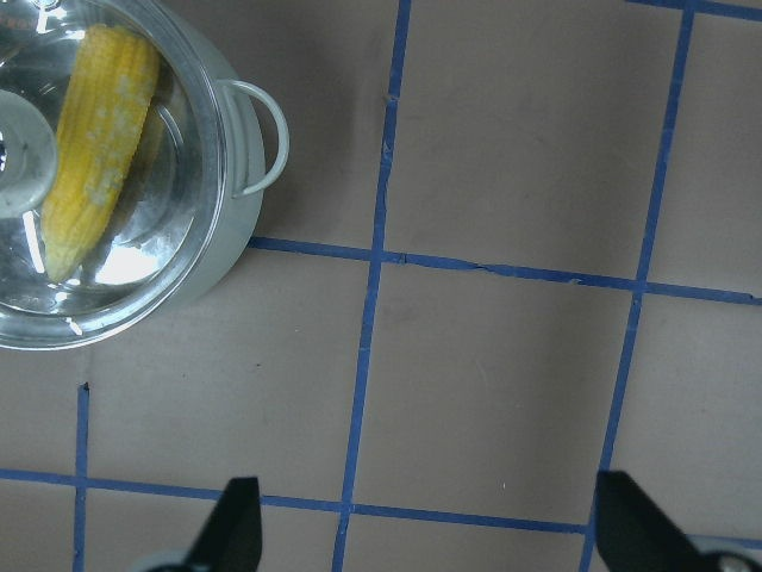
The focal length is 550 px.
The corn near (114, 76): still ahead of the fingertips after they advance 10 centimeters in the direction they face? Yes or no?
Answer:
yes
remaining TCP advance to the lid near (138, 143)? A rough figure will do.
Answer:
27 centimeters
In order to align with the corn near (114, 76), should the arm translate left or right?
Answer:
left
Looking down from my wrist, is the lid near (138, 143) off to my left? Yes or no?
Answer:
yes
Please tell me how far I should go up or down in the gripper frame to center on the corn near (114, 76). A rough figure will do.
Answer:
17 centimeters up
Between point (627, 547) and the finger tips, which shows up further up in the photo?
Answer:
the finger tips
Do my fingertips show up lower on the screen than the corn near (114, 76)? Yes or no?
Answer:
yes
